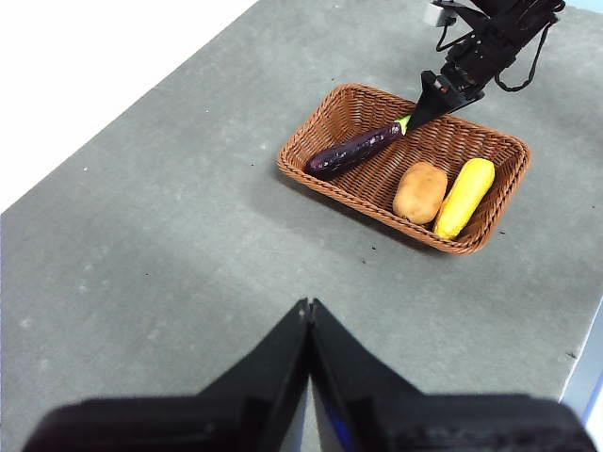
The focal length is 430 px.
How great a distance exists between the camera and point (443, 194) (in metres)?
0.560

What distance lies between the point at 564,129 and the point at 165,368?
2.118 feet

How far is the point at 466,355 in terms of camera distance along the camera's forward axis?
48.1 centimetres

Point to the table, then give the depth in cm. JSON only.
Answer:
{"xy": [188, 236], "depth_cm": 61.7}

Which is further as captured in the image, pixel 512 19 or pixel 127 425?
pixel 512 19

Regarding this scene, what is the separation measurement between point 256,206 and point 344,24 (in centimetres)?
45.9

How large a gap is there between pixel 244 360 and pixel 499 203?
477 millimetres

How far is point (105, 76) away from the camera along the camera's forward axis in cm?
72.6

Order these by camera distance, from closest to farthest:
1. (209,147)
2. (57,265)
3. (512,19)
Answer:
(512,19), (57,265), (209,147)

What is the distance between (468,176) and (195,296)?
38.5 centimetres

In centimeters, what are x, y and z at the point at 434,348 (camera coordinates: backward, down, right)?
(-48.9, 13.9, 14.4)

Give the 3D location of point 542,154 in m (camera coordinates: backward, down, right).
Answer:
(-0.616, -0.103, 0.335)

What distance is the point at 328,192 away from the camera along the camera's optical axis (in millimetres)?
572

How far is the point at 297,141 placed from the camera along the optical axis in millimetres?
611

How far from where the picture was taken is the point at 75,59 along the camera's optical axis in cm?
66.7

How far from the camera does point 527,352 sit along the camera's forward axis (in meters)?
0.474

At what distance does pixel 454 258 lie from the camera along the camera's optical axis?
0.546m

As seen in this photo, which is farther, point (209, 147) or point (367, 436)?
point (209, 147)
